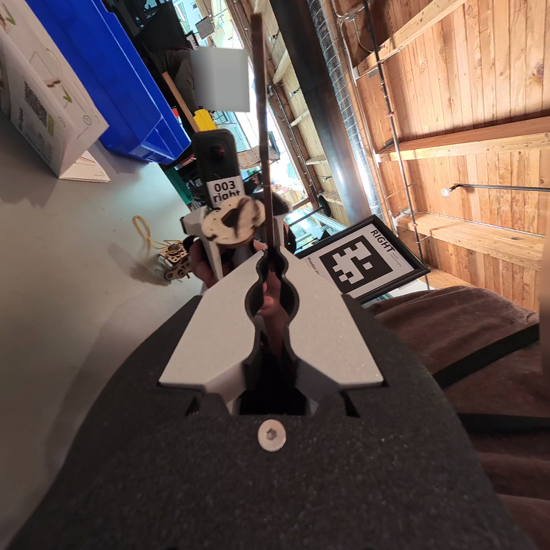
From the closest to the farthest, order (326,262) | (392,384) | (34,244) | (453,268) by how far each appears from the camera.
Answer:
(392,384) < (34,244) < (326,262) < (453,268)

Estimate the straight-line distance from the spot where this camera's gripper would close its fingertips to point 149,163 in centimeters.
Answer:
51.6

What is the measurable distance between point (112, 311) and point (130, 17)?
11.435 feet

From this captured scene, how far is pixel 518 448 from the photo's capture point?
0.613 ft

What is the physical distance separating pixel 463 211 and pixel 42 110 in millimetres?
4392

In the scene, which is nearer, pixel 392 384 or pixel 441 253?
pixel 392 384

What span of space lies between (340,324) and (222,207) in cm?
9.2

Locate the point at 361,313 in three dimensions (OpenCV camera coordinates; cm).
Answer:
(3.3, 1.5, 8.8)

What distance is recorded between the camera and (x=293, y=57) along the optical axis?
3537 mm

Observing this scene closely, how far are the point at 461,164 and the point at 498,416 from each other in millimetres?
3906

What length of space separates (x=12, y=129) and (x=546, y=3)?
332.6 centimetres

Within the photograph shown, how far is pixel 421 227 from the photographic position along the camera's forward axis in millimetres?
3809

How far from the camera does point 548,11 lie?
1.737 metres

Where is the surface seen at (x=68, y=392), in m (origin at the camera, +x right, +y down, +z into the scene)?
(-0.125, 0.071, 0.140)

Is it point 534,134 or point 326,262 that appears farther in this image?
point 534,134

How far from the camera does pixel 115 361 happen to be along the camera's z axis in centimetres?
18.1

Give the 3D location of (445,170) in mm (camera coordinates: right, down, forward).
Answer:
(2418, -1483, 3276)

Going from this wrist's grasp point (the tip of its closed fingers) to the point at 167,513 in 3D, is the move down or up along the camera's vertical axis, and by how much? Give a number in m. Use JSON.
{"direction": "down", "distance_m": 0.055}

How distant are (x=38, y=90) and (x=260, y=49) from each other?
0.195m

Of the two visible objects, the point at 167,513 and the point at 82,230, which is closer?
the point at 167,513

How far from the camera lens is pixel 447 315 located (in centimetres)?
31.2

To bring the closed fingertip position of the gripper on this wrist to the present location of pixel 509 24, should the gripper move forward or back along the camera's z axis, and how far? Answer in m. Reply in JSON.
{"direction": "forward", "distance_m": 1.805}

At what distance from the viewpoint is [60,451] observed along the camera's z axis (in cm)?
12.3

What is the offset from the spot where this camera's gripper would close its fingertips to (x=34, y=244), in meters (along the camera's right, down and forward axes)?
(-0.176, -0.008, 0.016)

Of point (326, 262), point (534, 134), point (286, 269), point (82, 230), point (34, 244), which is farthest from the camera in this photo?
point (534, 134)

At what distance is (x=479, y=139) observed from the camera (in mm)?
2305

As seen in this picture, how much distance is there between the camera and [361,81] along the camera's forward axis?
3530 mm
